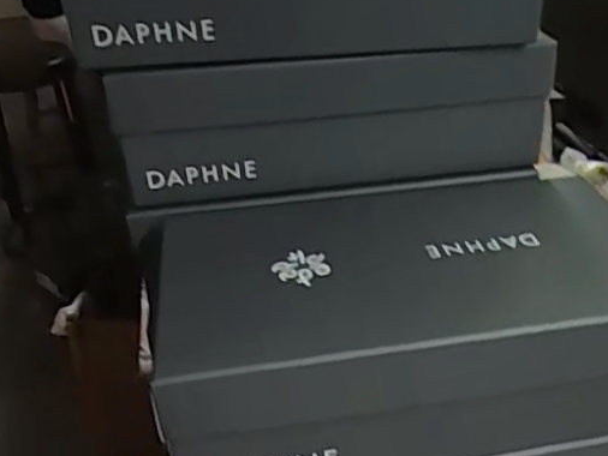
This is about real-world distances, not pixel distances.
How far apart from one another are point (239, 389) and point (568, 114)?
2.791ft

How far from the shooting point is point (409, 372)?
0.370m

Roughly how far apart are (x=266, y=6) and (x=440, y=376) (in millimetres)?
291

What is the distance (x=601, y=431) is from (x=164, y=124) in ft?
1.084

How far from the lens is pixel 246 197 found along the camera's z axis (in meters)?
0.505

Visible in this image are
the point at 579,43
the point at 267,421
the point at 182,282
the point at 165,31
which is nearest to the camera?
the point at 267,421

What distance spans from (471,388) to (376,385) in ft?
0.173

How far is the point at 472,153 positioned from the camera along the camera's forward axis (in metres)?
0.513

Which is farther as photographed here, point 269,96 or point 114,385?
point 114,385

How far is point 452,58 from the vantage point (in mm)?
476

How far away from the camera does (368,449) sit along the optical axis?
39.7 centimetres

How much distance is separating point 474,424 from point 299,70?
23.8 centimetres

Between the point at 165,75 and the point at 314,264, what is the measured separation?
156 mm

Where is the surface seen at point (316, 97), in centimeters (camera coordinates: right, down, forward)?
(0.8, -8.5, 46.3)

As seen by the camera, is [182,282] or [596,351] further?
[182,282]

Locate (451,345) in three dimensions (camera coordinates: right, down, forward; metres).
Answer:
(0.076, 0.060, 0.365)

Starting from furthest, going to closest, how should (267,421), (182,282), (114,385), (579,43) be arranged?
(114,385) > (579,43) > (182,282) > (267,421)

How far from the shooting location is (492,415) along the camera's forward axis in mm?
398

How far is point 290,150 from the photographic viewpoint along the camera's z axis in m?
0.488

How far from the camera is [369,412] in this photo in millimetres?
380

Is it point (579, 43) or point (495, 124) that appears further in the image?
point (579, 43)

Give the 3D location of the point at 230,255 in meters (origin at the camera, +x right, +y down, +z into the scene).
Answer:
(-0.055, 0.020, 0.537)

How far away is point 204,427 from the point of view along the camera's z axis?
1.214 feet
